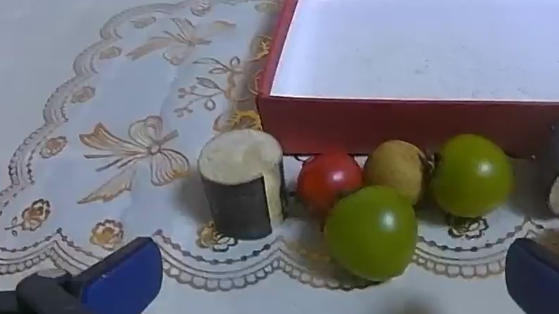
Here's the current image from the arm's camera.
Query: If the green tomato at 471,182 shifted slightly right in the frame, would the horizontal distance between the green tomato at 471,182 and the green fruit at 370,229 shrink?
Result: no
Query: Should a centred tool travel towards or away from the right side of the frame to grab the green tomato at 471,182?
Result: towards
